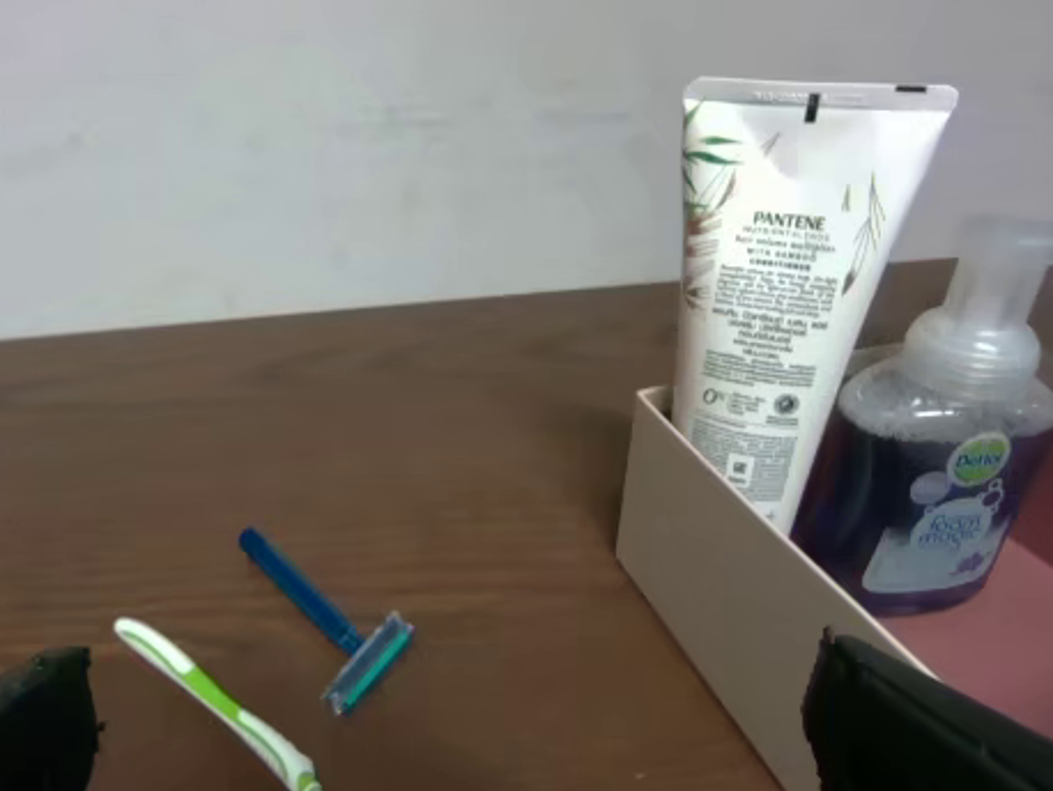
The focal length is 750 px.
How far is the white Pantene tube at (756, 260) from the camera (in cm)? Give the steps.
Actual size ≈ 12.6 cm
Opposite edges: (688, 437), (826, 84)
Apparent size = √((826 − 688)² + (437 − 84)²) = 379 px
Distance = focal length × actual size ÷ apparent size = 750 × 12.6 ÷ 379 = 24.9 cm
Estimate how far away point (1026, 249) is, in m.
0.255
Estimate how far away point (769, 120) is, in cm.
23.2
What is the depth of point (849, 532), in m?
0.303
